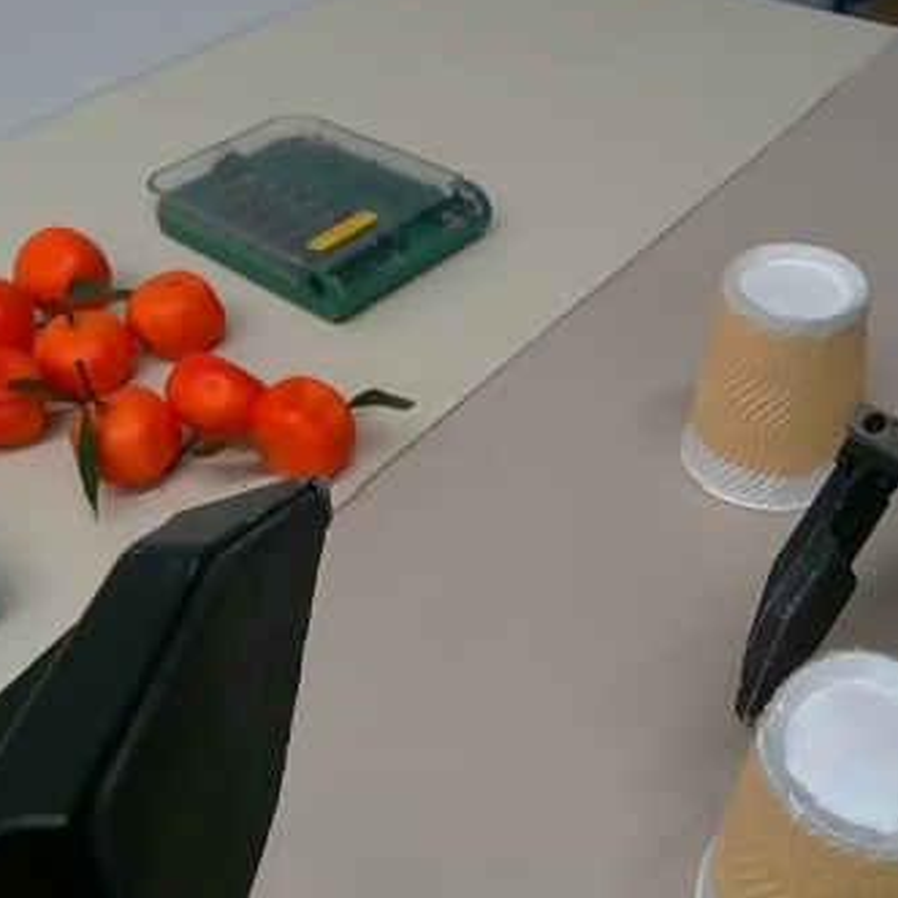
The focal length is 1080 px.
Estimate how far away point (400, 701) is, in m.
0.343
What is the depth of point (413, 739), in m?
0.332
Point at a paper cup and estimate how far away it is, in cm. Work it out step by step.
Position in the image: (785, 364)
Opposite edges: (749, 507), (817, 247)
Span in pixels = sqrt((817 - 749)**2 + (507 - 247)**2) = 269 px
Physical span ~ 10.2 cm
Depth = focal length * physical span / span in pixels = 1080 * 10.2 / 269 = 41.0 cm
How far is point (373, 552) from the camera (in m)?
0.390
